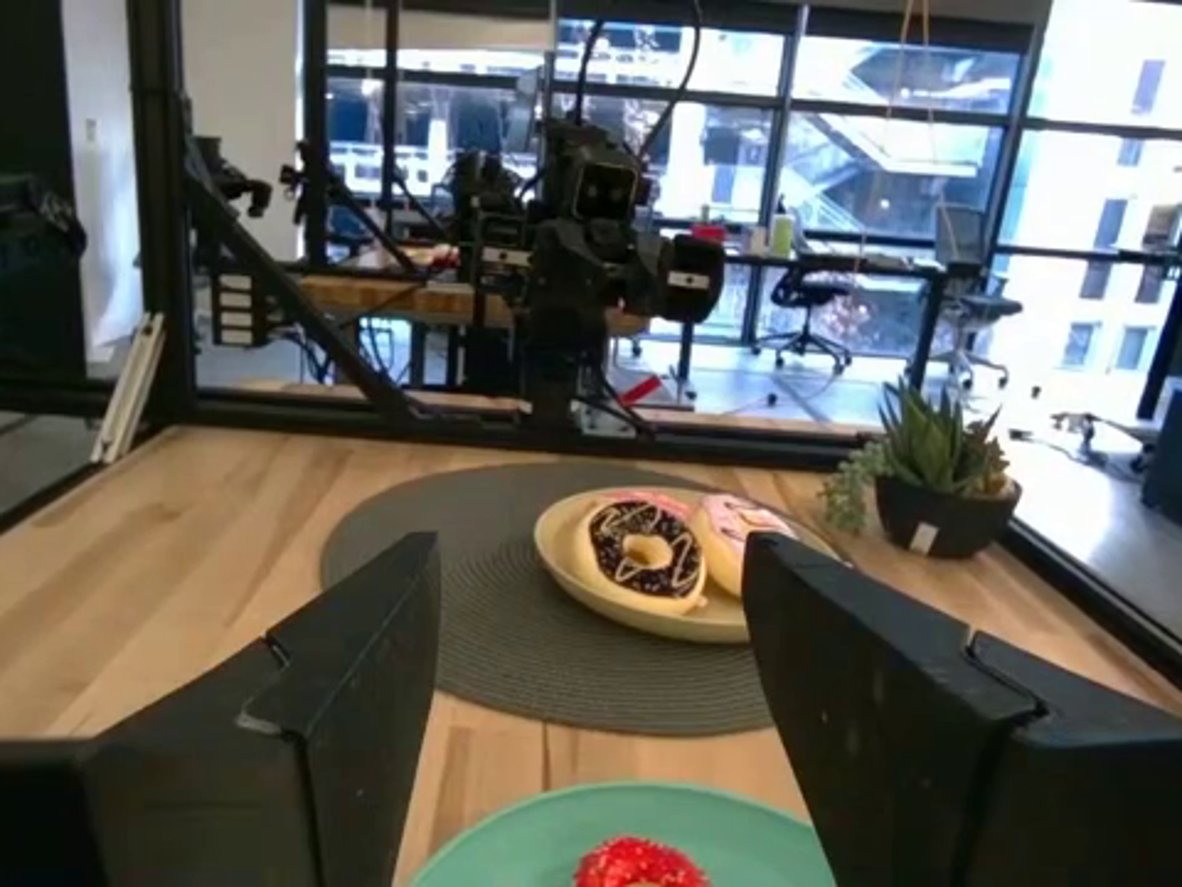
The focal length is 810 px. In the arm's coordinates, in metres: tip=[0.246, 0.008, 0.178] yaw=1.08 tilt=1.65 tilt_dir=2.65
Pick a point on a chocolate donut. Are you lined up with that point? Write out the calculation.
Chocolate donut: pixel (648, 548)
Spot straight below the gripper: below the image
Error right in the image: about 0.063 m
Error up in the image: about 0.336 m
Image right, in the arm's axes = (cos(yaw), sin(yaw)) = (cos(1.08), sin(1.08)) = (0.471, 0.882)
Image up, in the arm's axes = (-sin(yaw), cos(yaw)) = (-0.882, 0.471)
Move = error right * image right + error up * image up = 0.063 * (0.471, 0.882) + 0.336 * (-0.882, 0.471) = (-0.267, 0.214) m
Goal = tip + move = (0.246, 0.008) + (-0.267, 0.214) = (-0.021, 0.222) m
Distance to move = sqrt((-0.267)^2 + 0.214^2) = 0.342 m
Lined up (within 0.02 m)? 0.342 >= 0.02, so no
